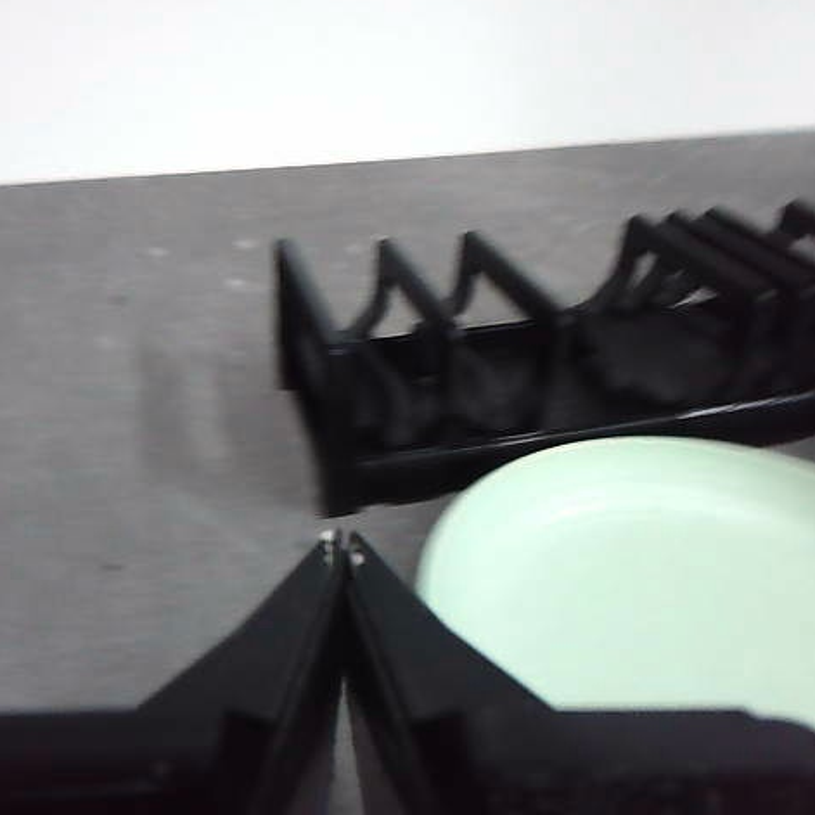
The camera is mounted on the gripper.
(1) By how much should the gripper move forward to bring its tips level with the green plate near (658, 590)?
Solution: 0.133 meters
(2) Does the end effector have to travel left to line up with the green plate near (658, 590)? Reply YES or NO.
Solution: NO
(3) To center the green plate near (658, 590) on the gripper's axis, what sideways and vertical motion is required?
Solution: right 0.117 meters / down 0.096 meters
